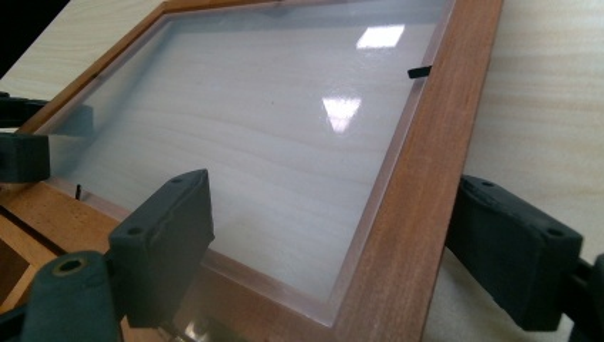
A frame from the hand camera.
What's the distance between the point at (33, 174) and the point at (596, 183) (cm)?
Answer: A string stretched from the point at (33, 174) to the point at (596, 183) would measure 23.9 cm.
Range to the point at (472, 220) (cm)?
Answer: Seen from the camera, the point at (472, 220) lies at a depth of 7.8 cm.
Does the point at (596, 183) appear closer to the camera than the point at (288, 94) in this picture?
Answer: Yes.
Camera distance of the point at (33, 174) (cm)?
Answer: In this image, the depth of the point at (33, 174) is roughly 15.3 cm.
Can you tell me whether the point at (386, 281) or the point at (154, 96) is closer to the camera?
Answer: Of the point at (386, 281) and the point at (154, 96), the camera is closer to the point at (386, 281).
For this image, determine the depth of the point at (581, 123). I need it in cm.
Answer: The distance between the lens and the point at (581, 123) is 11.6 cm.
